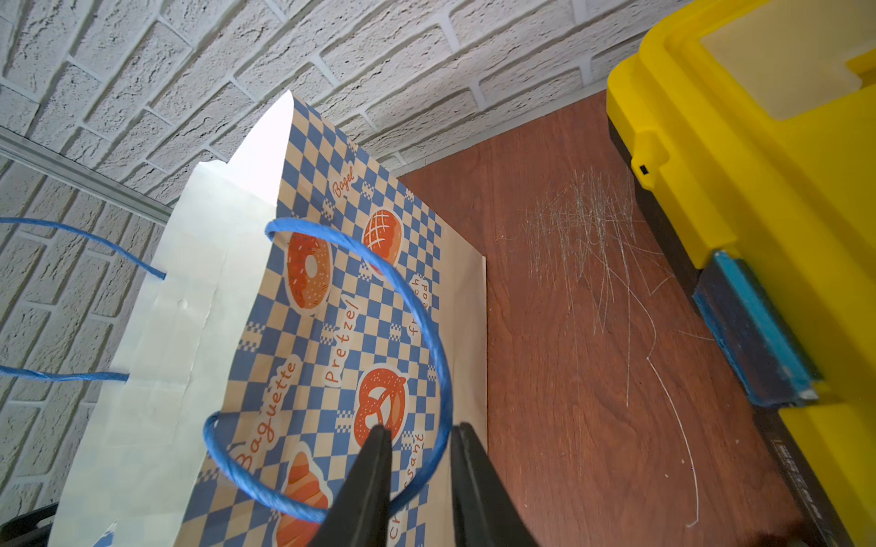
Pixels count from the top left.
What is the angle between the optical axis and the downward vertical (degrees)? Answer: 38°.
